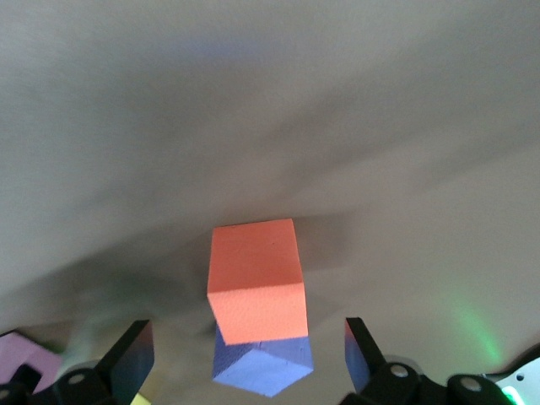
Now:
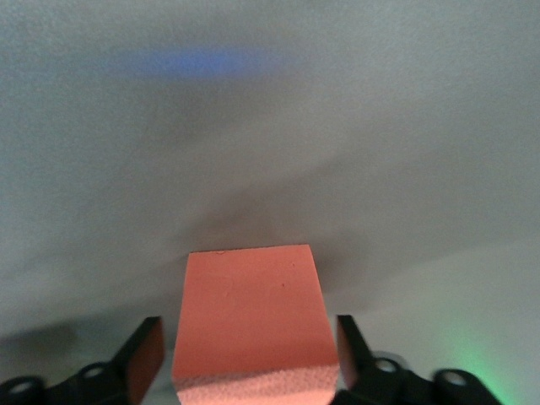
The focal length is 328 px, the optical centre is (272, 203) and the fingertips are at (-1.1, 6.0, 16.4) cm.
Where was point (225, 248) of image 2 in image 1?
[237, 223]
